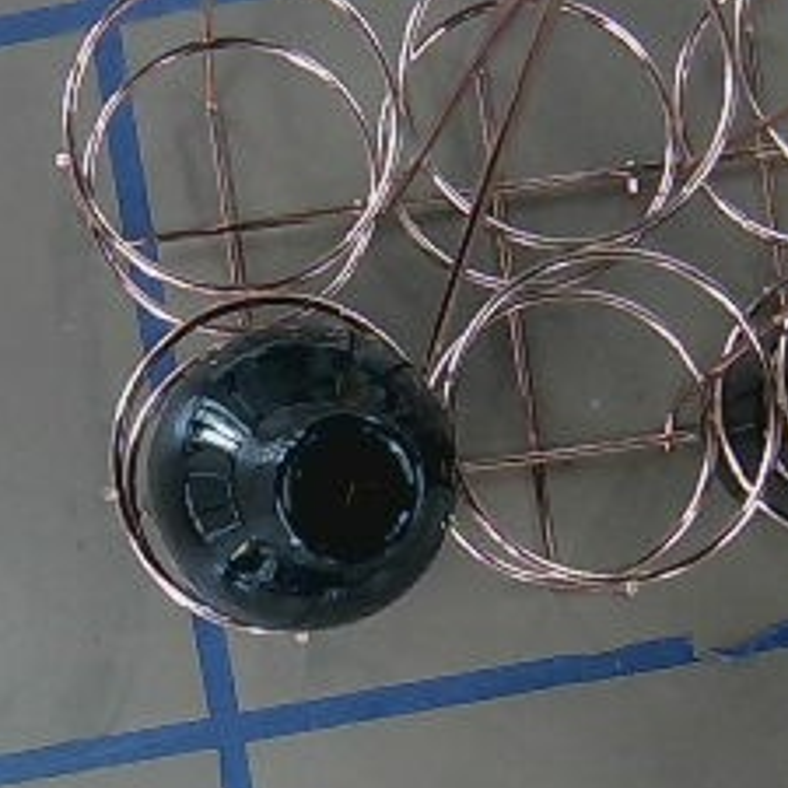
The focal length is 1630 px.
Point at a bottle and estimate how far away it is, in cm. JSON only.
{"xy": [299, 443], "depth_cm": 27.5}
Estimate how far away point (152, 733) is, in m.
0.531
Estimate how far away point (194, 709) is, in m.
0.530
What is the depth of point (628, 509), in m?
0.529
